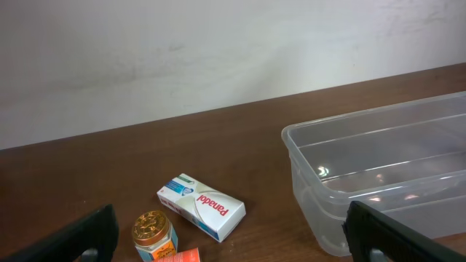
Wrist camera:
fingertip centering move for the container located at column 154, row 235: left: 8 cm and down: 13 cm
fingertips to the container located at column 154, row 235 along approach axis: 10 cm
